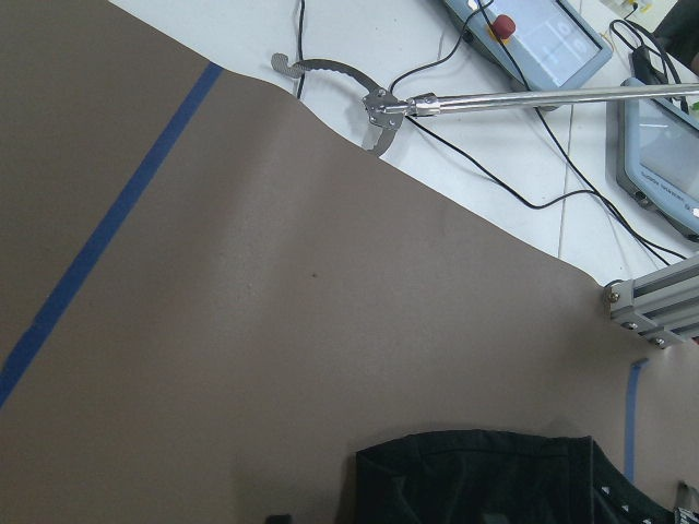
**Question:** What's the range from the camera to the point at <603, 191>?
**Answer:** The point at <603, 191> sits about 68.5 cm away.

**Question:** Between the point at <660, 195> and the point at <273, 472>, what's closest to the camera?
**Answer:** The point at <273, 472> sits closer.

**Question:** In this picture, how far from the camera is the point at <316, 168>?
**Answer:** Estimated at 36.1 cm.

**Question:** Report the depth value at the point at <127, 408>.
**Answer:** 25.6 cm or so.

**Question:** From this vantage point, how far off is the point at <85, 118>?
**Answer:** 30.3 cm from the camera.

**Question:** Let me know the depth of the point at <15, 486>.
**Answer:** Around 22.5 cm.

**Question:** Roughly how far is the point at <603, 191> from the point at <316, 168> in the actual scene?
**Answer:** It's about 48.9 cm.

**Question:** How far from the point at <127, 408> is the point at <660, 195>?
**Answer:** The distance is about 70.7 cm.

